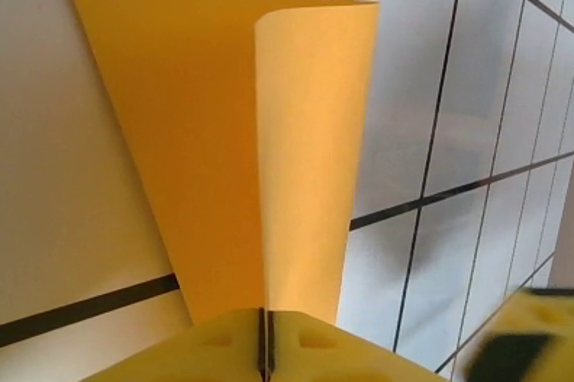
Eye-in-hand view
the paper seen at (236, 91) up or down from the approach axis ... up
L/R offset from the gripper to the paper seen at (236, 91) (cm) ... 0.5 left
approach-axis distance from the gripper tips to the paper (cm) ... 1.5
